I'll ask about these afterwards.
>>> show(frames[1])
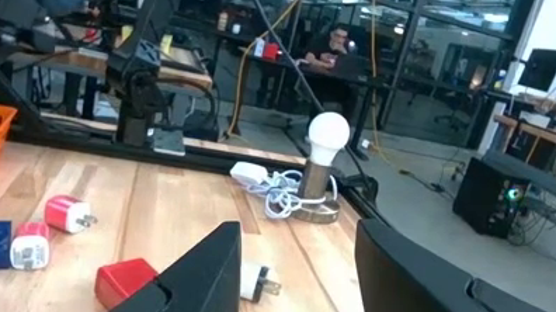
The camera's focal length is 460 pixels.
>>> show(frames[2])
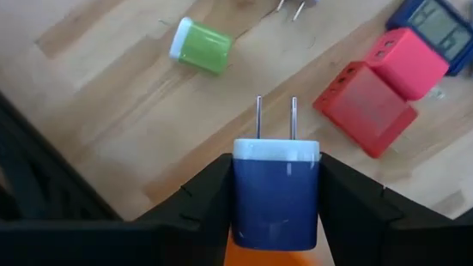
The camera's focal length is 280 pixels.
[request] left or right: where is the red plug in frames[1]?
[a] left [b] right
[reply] a
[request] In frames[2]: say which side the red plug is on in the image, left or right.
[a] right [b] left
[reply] a
